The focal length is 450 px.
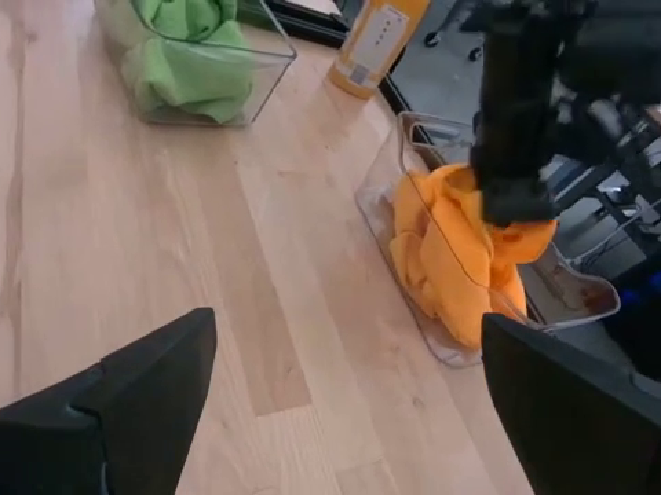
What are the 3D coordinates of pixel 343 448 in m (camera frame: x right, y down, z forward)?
(0.009, 0.143, 0.313)

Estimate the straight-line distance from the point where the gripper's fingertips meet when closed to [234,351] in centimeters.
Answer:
23.5

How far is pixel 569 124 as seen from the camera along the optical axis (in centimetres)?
37.3

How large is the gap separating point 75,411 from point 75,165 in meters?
0.363

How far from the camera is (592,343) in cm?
203.4

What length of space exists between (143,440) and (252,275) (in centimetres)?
31.1

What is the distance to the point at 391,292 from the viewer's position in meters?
0.442

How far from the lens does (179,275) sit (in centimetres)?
34.3

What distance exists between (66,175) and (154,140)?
9.3cm

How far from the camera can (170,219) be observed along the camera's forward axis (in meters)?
0.371

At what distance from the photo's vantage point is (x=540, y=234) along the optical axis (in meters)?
0.432

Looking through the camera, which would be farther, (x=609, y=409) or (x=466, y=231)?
(x=466, y=231)

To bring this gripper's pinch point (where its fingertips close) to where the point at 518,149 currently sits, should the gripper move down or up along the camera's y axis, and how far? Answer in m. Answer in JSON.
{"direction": "up", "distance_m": 0.103}

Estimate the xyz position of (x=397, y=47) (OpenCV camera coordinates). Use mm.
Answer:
(90, -272, 610)

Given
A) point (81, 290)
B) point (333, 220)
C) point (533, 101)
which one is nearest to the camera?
point (81, 290)

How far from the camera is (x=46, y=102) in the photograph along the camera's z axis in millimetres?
384

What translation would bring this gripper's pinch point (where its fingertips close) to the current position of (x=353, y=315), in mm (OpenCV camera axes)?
(14, 42, 292)

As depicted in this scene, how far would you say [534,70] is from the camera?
1.151 feet

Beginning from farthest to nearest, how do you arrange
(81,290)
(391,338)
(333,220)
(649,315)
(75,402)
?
(649,315) → (333,220) → (391,338) → (81,290) → (75,402)

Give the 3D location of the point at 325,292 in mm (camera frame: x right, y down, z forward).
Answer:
(-5, 40, 402)

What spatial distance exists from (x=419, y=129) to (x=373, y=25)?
19.3 centimetres

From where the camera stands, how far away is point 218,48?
1.296 feet

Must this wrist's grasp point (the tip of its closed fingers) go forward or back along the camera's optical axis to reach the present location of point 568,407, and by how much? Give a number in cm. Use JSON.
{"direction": "back", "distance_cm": 3.2}

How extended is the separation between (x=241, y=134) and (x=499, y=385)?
1.434ft

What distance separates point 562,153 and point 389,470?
0.297 meters

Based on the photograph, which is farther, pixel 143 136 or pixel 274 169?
pixel 274 169
